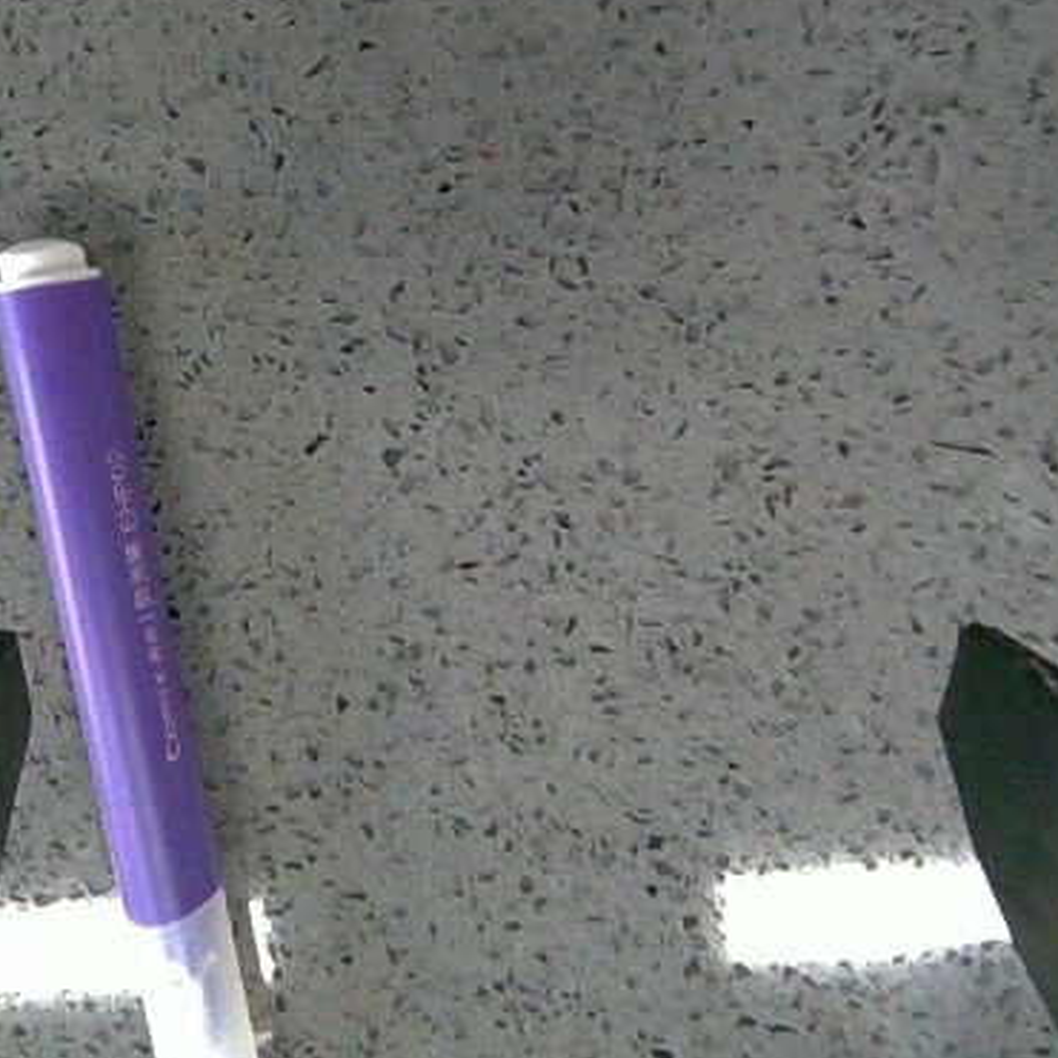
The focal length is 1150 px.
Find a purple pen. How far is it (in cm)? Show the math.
Position in the image: (55, 318)
Opposite edges: (76, 686), (176, 664)
Size in pixels = √((176 - 76)² + (686 - 664)²) = 102 px
True size ≈ 1.4 cm
Distance = focal length · true size / size in pixels = 1150 · 1.4 / 102 = 15.8 cm
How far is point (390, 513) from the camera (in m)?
0.163
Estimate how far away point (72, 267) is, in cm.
15.3
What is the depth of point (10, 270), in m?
0.152
